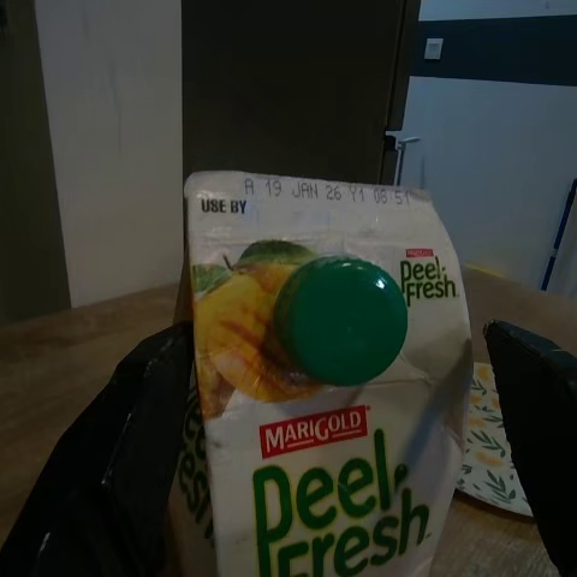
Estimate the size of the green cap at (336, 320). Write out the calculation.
Real span ~ 2.7 cm
Endpoints: (274, 320), (406, 320)
Span in pixels = 406 - 274 = 132 px
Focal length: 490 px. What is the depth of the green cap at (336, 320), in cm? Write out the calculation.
Depth = focal length * real span / span in pixels = 490 * 2.7 / 132 = 10.0 cm
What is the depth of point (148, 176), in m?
0.539
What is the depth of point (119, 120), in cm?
49.6
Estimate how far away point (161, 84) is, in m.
0.516
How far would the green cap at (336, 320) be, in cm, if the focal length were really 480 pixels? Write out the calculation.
Depth = focal length * real span / span in pixels = 480 * 2.7 / 132 = 9.8 cm
